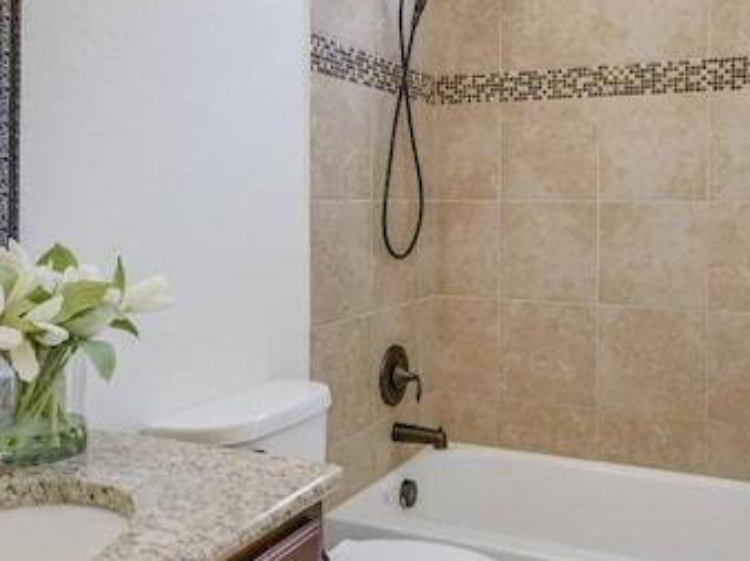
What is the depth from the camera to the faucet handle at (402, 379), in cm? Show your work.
Edge pixels: (394, 343), (394, 407)
Actual size parallel to the image plane ≈ 19.9 cm
Apparent size = 407 − 343 = 64 px
Focal length ≈ 740 px
Distance from the camera = focal length × actual size ÷ apparent size = 740 × 19.9 ÷ 64 = 230.1 cm
